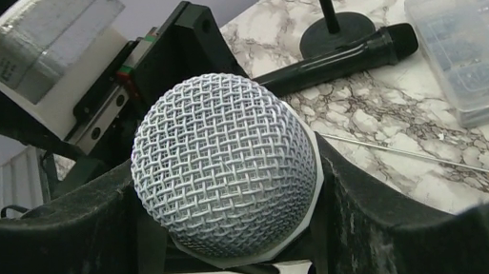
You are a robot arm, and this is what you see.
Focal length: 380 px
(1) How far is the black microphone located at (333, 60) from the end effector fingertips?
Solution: 34.8 cm
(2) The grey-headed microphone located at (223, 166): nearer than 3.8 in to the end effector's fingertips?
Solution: yes
